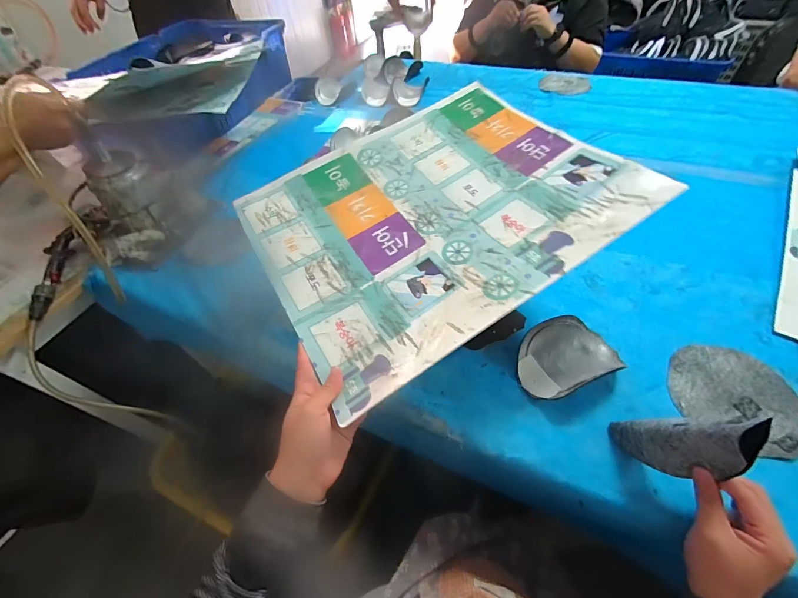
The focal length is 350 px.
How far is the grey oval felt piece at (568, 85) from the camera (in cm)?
105.5
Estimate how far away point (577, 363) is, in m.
0.461
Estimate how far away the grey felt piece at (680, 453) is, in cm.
35.7
